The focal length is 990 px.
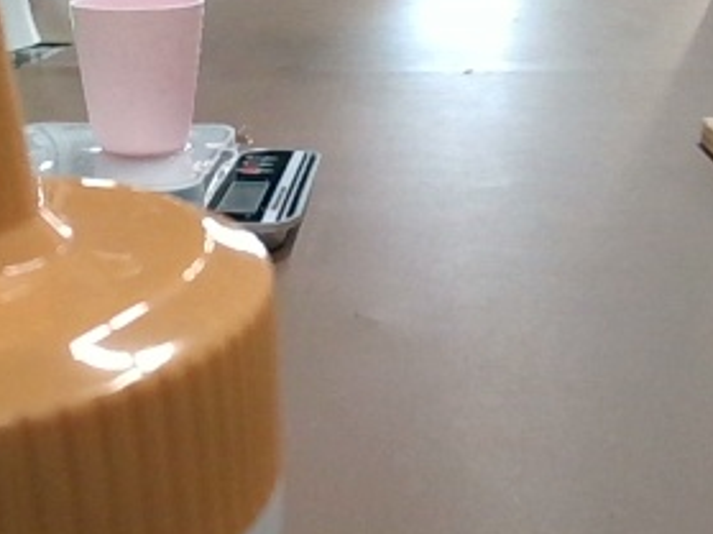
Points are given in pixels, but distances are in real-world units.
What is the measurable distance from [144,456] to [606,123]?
749 millimetres

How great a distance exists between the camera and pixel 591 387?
1.303 ft

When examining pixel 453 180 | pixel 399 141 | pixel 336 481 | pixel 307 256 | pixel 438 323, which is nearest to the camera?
pixel 336 481

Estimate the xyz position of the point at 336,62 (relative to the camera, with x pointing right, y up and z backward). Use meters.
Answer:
(-0.024, 0.207, -1.025)

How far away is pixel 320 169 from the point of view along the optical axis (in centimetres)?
67.0

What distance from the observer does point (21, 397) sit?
71 millimetres

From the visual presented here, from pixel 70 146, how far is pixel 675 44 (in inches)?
29.34

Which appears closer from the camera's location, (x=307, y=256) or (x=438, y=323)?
(x=438, y=323)

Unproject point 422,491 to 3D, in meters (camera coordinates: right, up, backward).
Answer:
(0.021, -0.073, -0.325)

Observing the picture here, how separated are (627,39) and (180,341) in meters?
1.121

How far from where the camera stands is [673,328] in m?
0.447

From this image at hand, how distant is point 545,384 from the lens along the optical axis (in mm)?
396

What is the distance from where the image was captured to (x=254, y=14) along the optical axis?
1.351 meters

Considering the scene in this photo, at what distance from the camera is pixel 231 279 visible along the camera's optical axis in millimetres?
88

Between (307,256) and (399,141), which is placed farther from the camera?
(399,141)

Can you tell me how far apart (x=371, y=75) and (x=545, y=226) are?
438 millimetres

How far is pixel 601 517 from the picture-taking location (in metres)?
0.316

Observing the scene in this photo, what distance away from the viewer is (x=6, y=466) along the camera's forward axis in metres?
0.070

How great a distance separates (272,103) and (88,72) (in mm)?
322

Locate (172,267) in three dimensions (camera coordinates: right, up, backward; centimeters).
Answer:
(-1.6, 0.0, -8.7)

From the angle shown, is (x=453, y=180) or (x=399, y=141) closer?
(x=453, y=180)

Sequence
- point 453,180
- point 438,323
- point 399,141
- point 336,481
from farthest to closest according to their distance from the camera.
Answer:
point 399,141, point 453,180, point 438,323, point 336,481

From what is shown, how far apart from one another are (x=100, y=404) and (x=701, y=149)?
695mm
